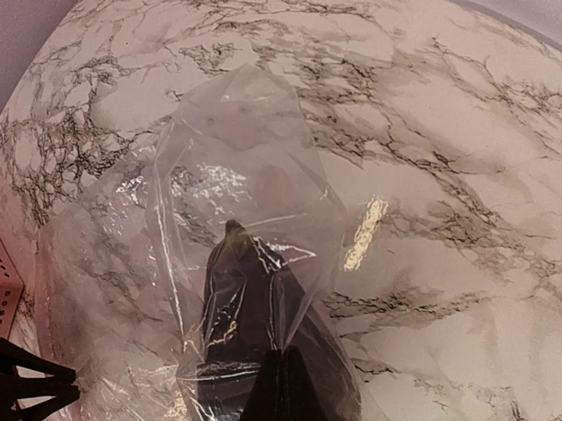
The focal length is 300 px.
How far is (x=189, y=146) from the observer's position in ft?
0.815

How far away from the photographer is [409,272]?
0.605 feet

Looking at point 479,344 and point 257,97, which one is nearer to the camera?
point 479,344

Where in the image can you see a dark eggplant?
(229, 294)

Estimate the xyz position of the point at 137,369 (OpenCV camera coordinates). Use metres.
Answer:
(-0.114, 0.135, 0.210)

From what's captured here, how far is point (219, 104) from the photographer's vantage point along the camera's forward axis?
0.252m

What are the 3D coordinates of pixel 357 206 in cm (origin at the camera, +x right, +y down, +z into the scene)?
(5.7, -0.1, 20.4)

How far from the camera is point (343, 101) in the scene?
226 mm

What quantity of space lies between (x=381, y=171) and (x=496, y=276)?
0.114 metres

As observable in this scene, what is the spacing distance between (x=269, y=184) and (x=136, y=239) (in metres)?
0.123

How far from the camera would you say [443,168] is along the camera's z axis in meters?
0.195

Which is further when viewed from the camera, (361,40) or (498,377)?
(361,40)

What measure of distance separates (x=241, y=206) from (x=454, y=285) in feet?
0.532

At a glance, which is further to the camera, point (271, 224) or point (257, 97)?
point (257, 97)

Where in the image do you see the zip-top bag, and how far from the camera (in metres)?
(251, 167), 0.229 metres

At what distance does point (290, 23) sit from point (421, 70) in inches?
5.28

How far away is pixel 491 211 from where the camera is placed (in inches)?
7.04

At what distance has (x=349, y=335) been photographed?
0.184m

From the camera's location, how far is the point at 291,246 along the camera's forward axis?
8.15 inches
